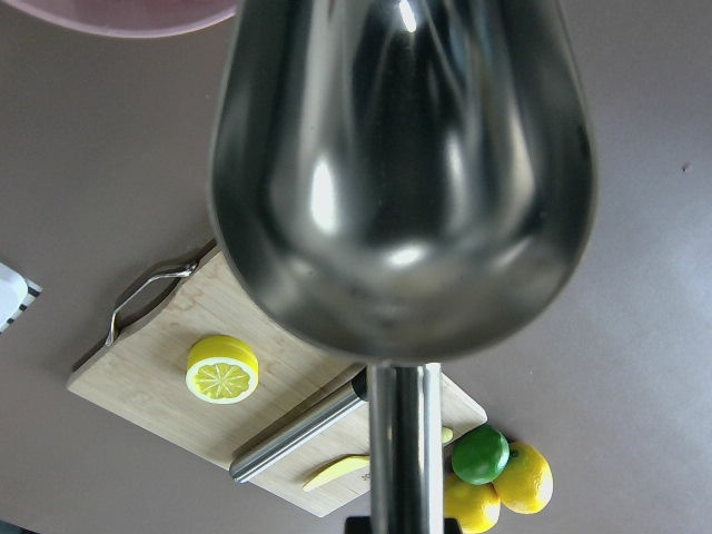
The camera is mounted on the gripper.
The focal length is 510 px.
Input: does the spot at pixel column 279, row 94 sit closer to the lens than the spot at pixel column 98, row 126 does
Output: yes
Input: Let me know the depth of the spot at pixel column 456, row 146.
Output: 136 mm
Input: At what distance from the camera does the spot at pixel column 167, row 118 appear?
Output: 344 mm
